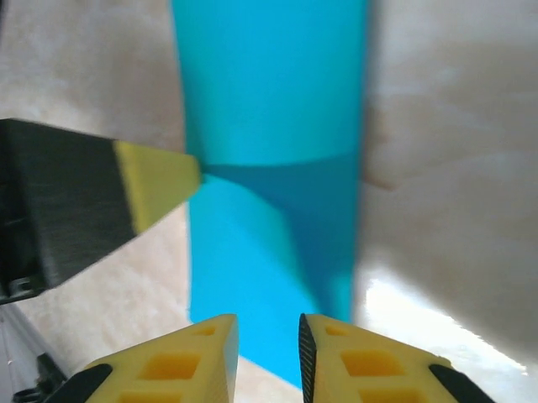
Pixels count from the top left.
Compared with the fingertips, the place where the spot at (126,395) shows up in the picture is lower.
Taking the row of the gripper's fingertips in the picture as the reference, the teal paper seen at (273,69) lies above it.
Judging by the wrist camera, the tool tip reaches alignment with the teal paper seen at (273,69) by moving up.
